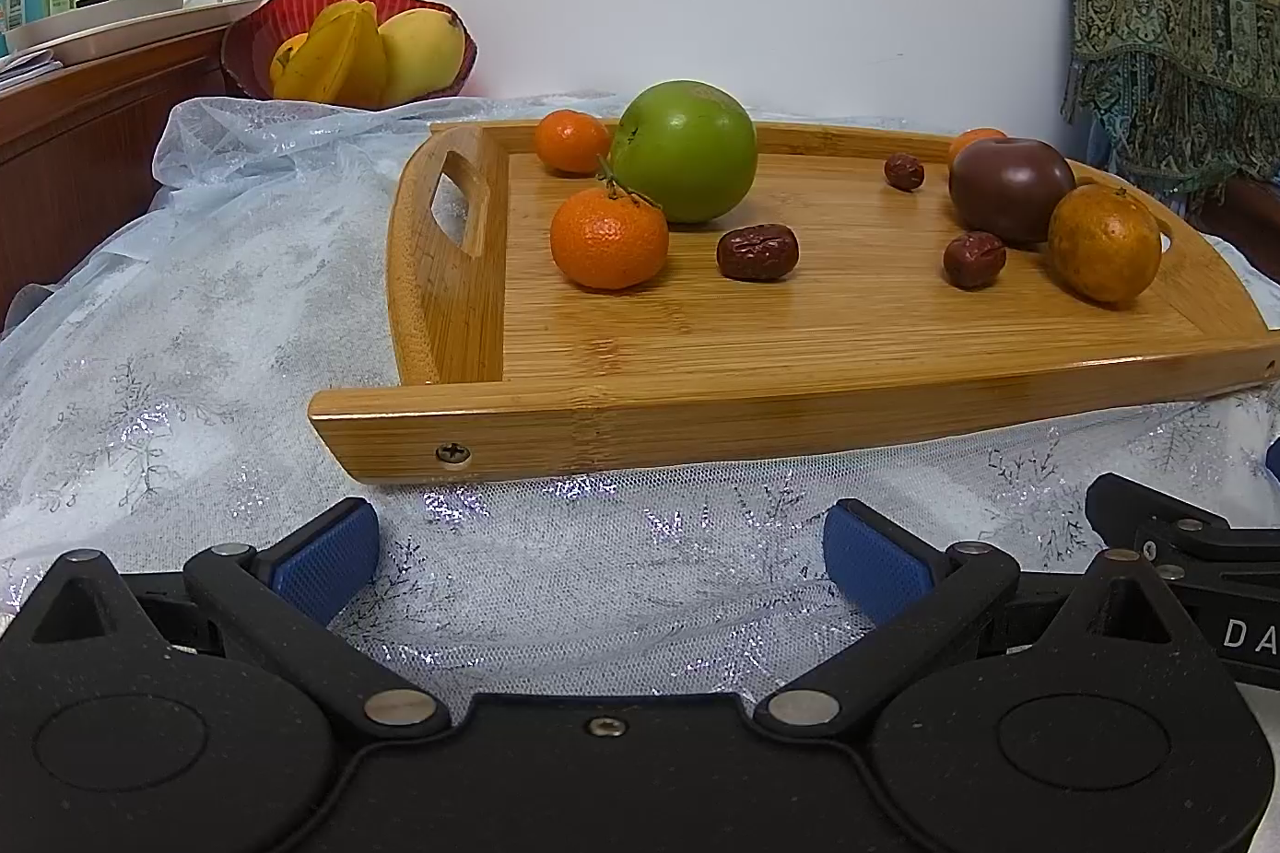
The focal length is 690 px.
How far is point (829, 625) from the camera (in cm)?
13.4
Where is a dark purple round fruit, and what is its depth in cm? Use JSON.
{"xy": [1005, 187], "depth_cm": 27.0}
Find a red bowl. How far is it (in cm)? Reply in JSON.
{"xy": [248, 46], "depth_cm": 49.0}
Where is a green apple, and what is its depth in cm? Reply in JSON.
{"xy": [683, 150], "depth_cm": 25.0}
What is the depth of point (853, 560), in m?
0.123
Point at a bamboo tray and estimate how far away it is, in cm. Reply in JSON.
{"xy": [949, 374], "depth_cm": 16.4}
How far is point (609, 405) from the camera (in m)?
0.153
